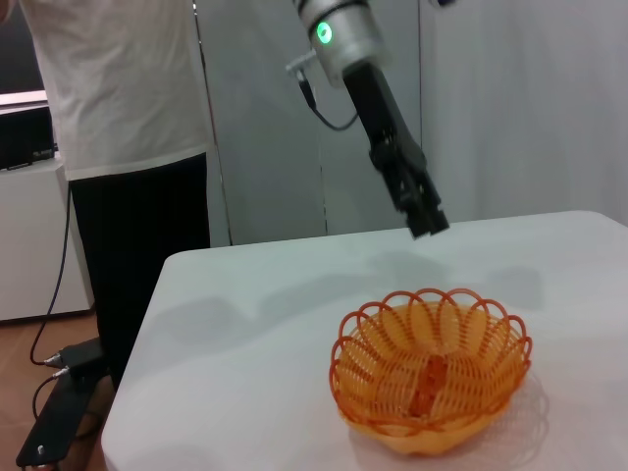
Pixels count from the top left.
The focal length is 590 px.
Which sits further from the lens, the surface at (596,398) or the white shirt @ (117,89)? The white shirt @ (117,89).
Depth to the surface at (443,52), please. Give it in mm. Approx. 1653 mm.
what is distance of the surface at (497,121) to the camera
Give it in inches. Approx. 53.7 in.
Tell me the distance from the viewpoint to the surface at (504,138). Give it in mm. Approx. 1341 mm.
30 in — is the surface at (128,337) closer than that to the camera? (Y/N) N.
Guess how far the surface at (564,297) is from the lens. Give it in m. Approx. 0.602 m.
